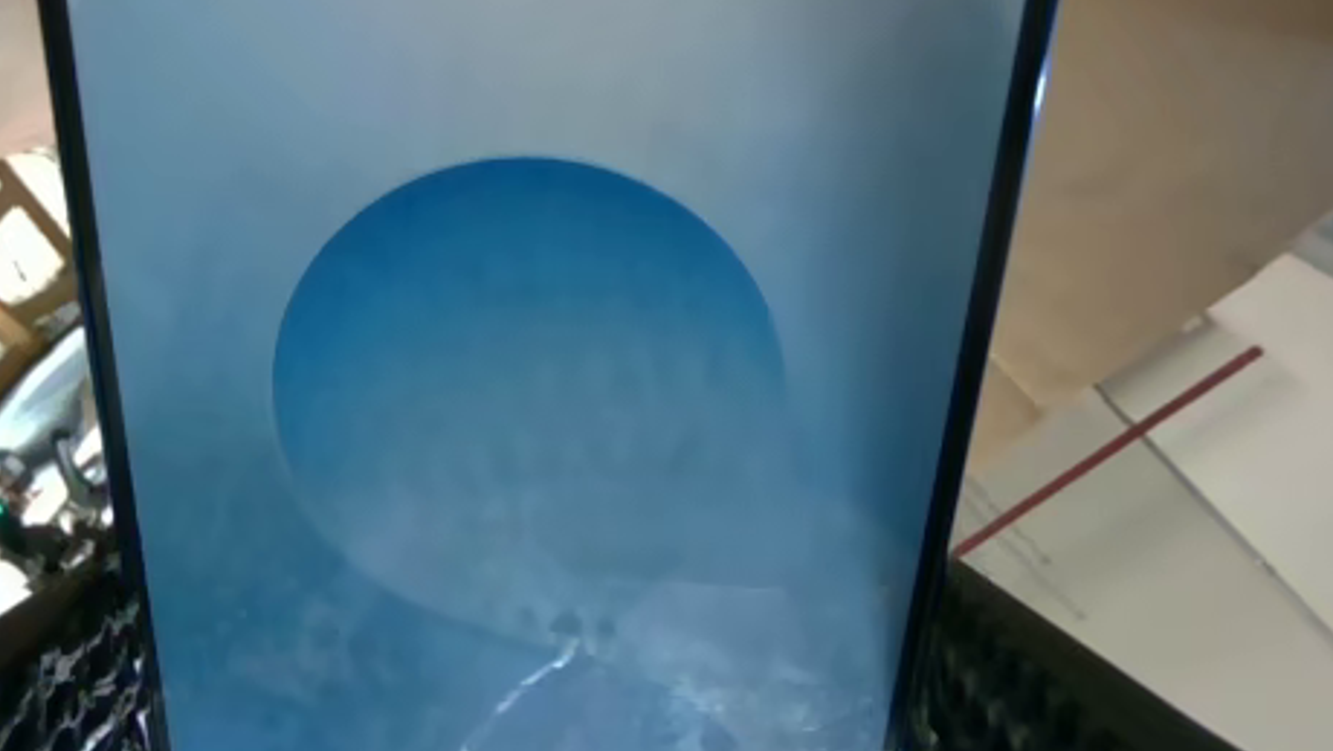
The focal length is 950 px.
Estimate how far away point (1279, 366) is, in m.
2.409
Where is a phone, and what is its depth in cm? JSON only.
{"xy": [546, 42], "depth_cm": 7.2}
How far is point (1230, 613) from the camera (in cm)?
221.9
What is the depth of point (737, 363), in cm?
7.9
